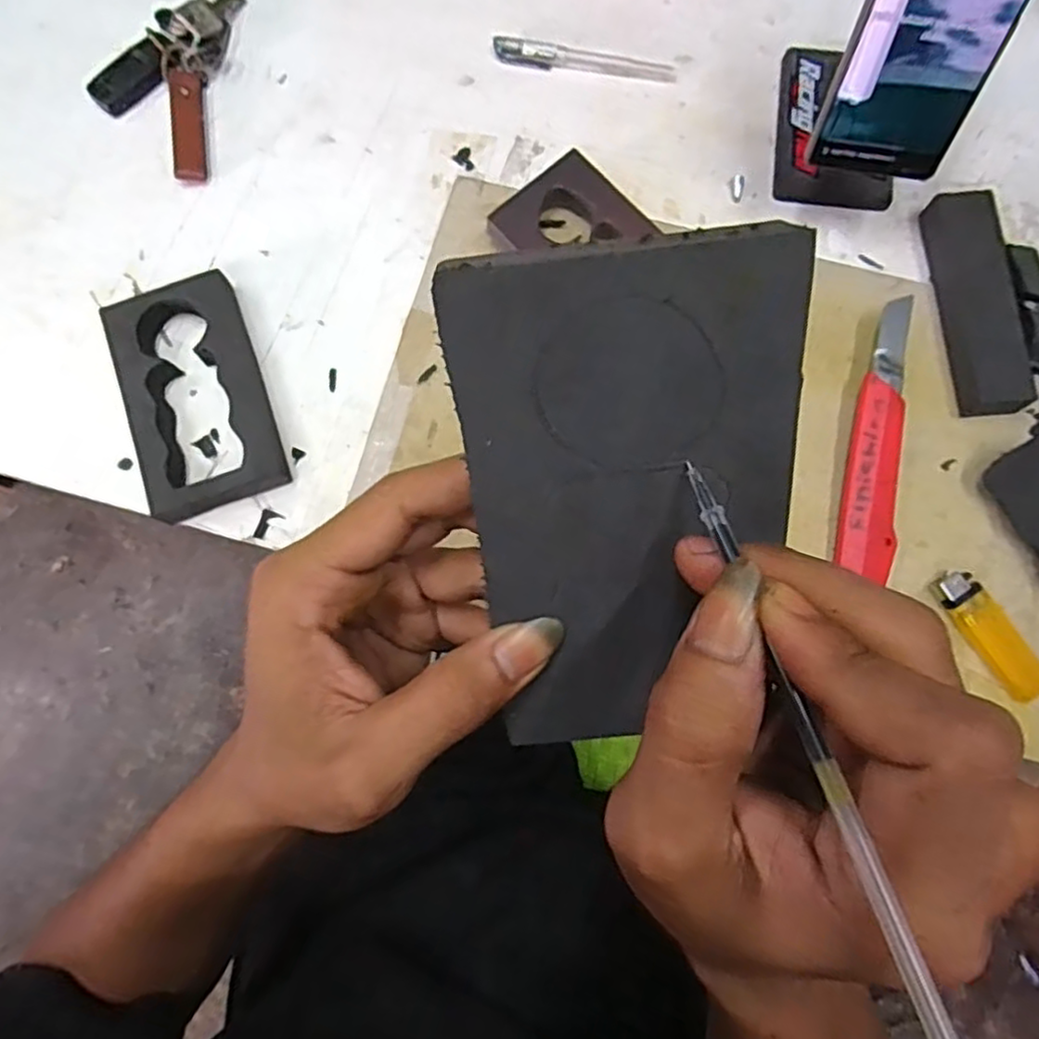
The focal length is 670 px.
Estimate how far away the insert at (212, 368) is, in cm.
42.8
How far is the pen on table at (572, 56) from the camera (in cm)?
48.5
